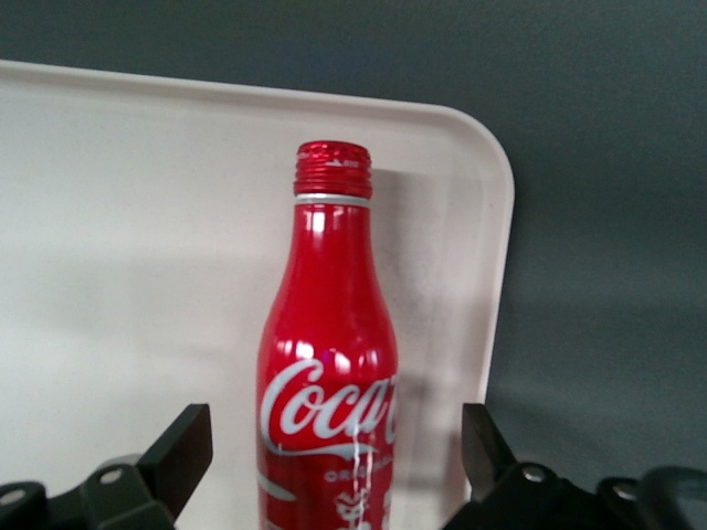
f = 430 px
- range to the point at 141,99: 18.4 centimeters
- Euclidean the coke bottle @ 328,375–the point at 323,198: 5.6 centimeters
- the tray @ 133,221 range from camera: 18.7 centimeters
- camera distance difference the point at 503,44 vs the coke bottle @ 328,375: 4.8 centimeters
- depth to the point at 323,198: 13.7 centimeters
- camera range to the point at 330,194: 13.7 centimeters
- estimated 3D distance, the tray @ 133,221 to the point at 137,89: 5.7 centimeters
